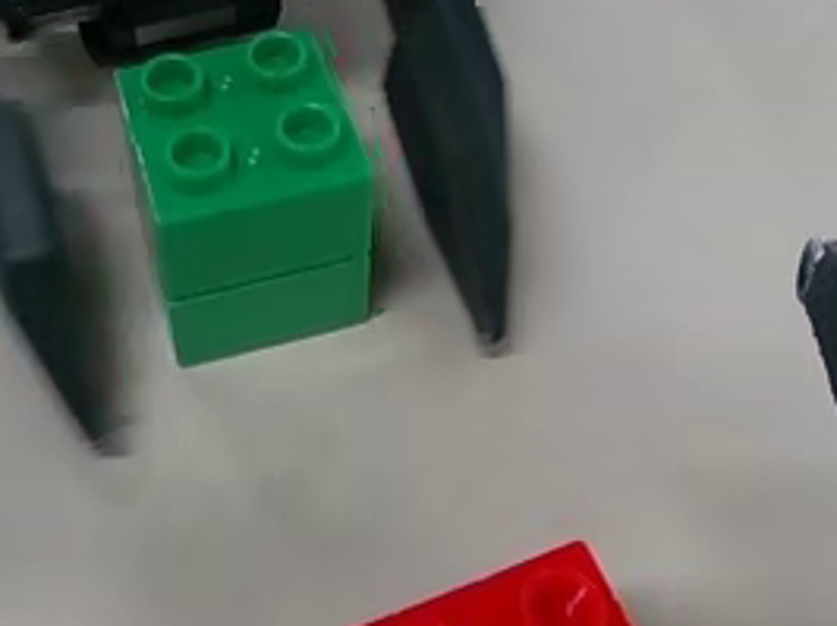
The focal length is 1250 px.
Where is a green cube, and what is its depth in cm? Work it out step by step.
Location: (250, 155)
Opposite edges: (227, 44), (278, 275)
Size in the image = √((278 − 227)² + (275 − 44)²) = 237 px
Actual size ≈ 3.4 cm
Depth = focal length × actual size ÷ size in the image = 1250 × 3.4 ÷ 237 = 17.9 cm
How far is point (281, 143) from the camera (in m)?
0.17
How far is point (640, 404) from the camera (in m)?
0.18
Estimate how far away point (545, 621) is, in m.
0.13
